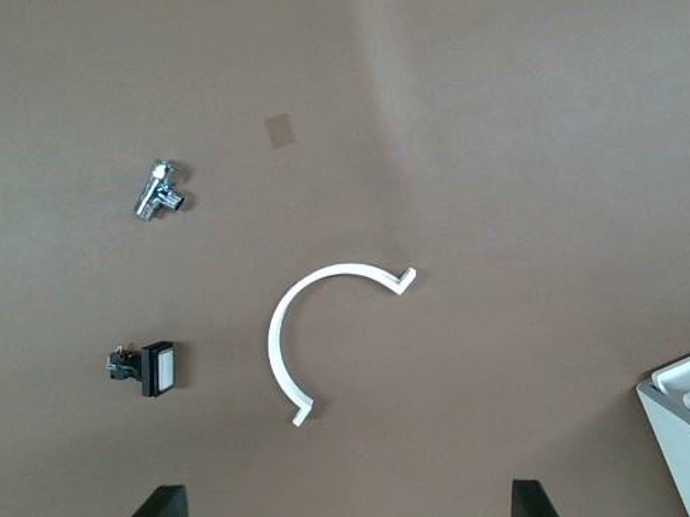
Estimate the depth separation of the surface at column 310, row 492 relative to the surface at column 666, row 411.

Roughly 9.8cm.

What's the range from the camera to the surface at column 482, row 349?

Depth: 55.9cm.

So how far away from us is the surface at column 620, row 390 in this picture?

Estimated at 55.3cm.

Need depth of the surface at column 193, row 370 from the camera.

It's roughly 58.1cm from the lens.

Check: the surface at column 338, row 336 nearer than 95cm to camera?

Yes.

